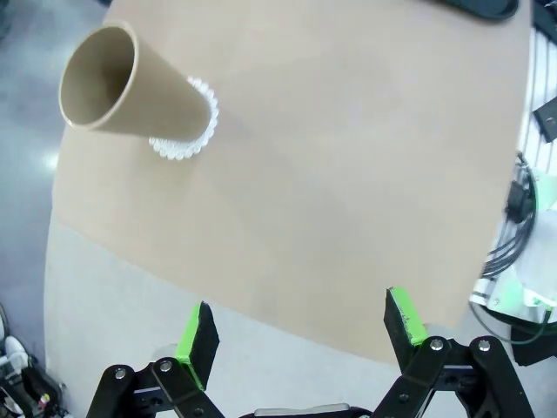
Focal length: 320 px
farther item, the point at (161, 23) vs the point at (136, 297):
the point at (136, 297)
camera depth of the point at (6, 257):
1.63 metres
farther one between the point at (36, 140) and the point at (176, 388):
the point at (36, 140)
